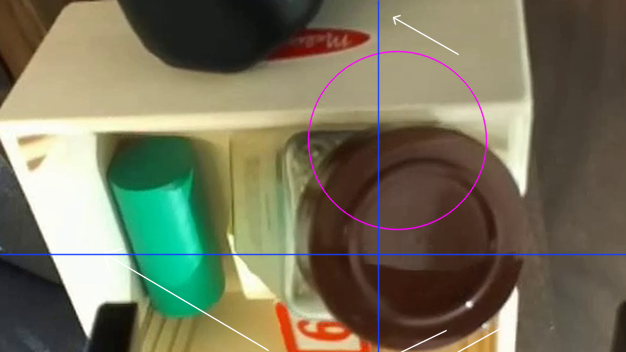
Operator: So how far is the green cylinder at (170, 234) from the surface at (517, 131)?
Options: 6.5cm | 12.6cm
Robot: 12.6cm
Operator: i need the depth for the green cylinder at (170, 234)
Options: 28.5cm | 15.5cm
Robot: 28.5cm
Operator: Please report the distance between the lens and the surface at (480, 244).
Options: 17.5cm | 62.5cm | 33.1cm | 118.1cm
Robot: 17.5cm
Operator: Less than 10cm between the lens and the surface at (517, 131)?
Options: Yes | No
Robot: No
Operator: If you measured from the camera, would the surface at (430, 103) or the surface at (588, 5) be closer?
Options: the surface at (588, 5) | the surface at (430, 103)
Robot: the surface at (430, 103)
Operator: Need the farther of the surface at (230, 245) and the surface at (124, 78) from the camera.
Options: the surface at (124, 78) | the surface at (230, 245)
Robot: the surface at (230, 245)
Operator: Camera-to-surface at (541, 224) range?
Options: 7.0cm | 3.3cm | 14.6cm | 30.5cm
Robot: 30.5cm
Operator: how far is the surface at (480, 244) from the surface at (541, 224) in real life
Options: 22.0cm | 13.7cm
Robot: 13.7cm
